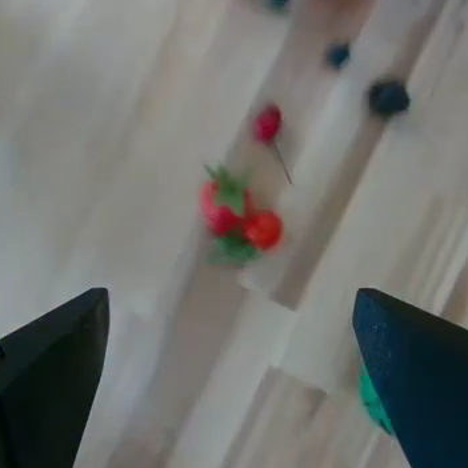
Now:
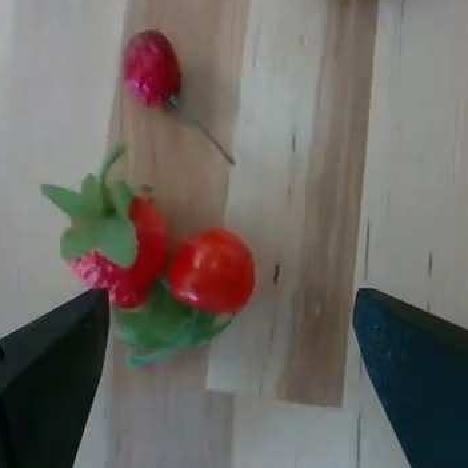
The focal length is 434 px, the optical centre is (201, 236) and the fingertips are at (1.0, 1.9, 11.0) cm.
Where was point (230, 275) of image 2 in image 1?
[270, 233]
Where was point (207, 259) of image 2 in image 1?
[263, 222]
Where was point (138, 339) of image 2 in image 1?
[224, 247]
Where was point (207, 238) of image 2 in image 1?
[266, 213]
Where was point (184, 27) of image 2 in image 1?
[289, 106]
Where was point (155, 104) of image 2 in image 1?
[263, 140]
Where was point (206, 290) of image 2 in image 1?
[257, 236]
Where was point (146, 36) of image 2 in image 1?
[270, 106]
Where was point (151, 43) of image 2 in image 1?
[275, 114]
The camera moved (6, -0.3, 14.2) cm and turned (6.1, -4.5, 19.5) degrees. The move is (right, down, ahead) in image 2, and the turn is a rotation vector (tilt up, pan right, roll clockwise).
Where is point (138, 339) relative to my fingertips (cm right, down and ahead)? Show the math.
Match in image 1: (224, 247)
Lens distortion: small
Without the rotation = (224, 247) rotated by (-6.1, 4.5, -19.5) degrees = (268, 279)
Parallax in x = 268 − 138 = 130 px
Pixels from centre = 268 − 201 = 67 px
Depth = (focal length × move right − pixels from centre × move ahead) / parallax = (434 × 6 − 67 × 14.2) / 130 = (2604 − 951.4) / 130 = 1652.6 / 130 = 12.7 cm
Right of the camera = (x − centre x) × depth / focal length = (138 − 201) × 12.7 / 434 = -1.8 cm
Down from the camera = (y − centre y) × depth / focal length = (339 − 236) × 12.7 / 434 = 3.0 cm
From the fingertips = (right, down, depth) − fingertips = (-1.8, 3.0, 12.7) − (1.0, 1.9, 11.0) = (-2.8, 1.1, 1.7) cm
Is that point where the fingertips would close? maybe
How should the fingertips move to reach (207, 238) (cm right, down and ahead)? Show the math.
Match in image 1: (266, 213)
Lens distortion: small
Without the rotation = (266, 213) rotated by (-6.1, 4.5, -19.5) degrees = (297, 232)
Parallax in x = 297 − 207 = 90 px
Pixels from centre = 297 − 201 = 96 px
Depth = (focal length × move right − pixels from centre × move ahead) / parallax = (434 × 6 − 96 × 14.2) / 90 = (2604 − 1363.2) / 90 = 1240.8 / 90 = 13.8 cm
Right of the camera = (x − centre x) × depth / focal length = (207 − 201) × 13.8 / 434 = 0.2 cm
Down from the camera = (y − centre y) × depth / focal length = (238 − 236) × 13.8 / 434 = 0.1 cm
From the fingertips = (right, down, depth) − fingertips = (0.2, 0.1, 13.8) − (1.0, 1.9, 11.0) = (-0.8, -1.8, 2.8) cm
Is that point where the fingertips would close? no
